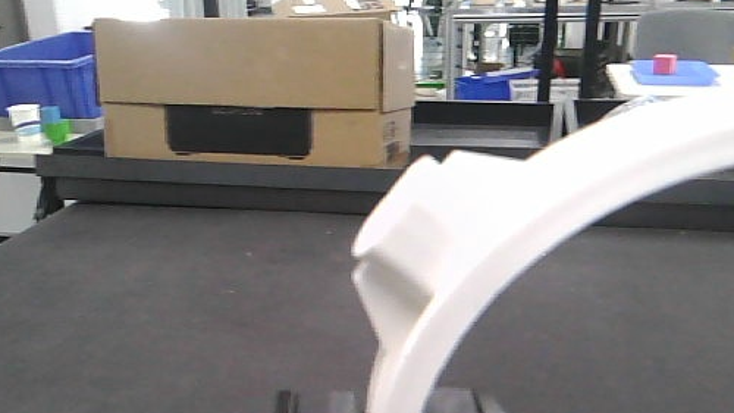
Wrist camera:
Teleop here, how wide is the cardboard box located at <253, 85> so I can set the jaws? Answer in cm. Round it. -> About 21 cm.
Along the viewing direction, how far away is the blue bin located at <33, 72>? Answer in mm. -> Looks like 1723 mm.
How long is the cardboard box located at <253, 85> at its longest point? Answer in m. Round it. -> Maybe 0.49 m.
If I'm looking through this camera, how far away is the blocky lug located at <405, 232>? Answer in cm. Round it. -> The blocky lug located at <405, 232> sits about 9 cm away.
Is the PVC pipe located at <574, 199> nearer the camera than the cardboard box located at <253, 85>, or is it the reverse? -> The PVC pipe is nearer the lens.
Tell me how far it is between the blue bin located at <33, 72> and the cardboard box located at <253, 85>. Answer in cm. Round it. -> Roughly 91 cm.
